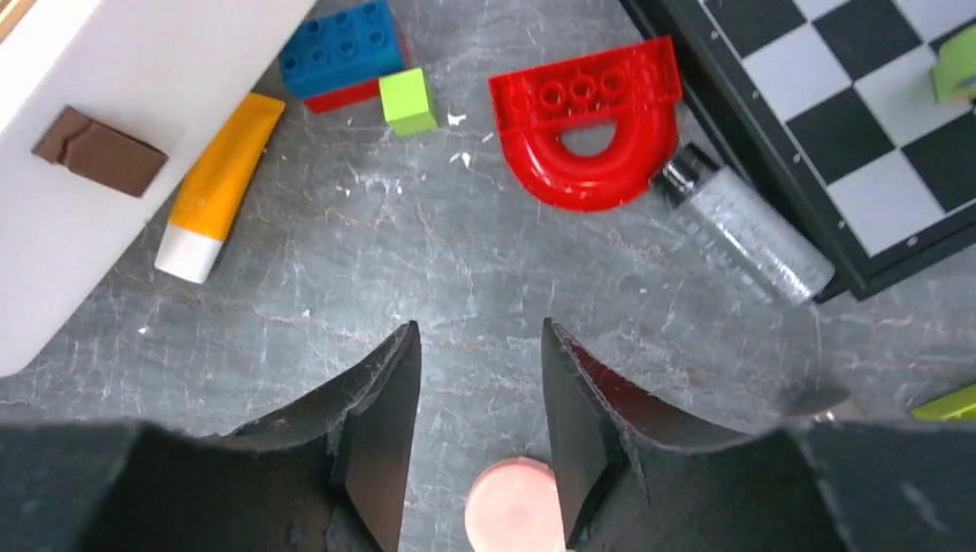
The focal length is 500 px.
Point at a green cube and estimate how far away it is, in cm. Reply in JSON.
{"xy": [409, 101], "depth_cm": 26.7}
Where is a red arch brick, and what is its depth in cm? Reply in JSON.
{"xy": [587, 121], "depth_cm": 26.2}
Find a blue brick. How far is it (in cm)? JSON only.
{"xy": [345, 46], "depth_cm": 25.8}
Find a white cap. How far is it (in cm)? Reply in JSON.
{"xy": [189, 253], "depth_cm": 28.1}
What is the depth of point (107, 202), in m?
0.203
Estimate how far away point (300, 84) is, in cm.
26.5
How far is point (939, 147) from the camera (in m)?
0.219
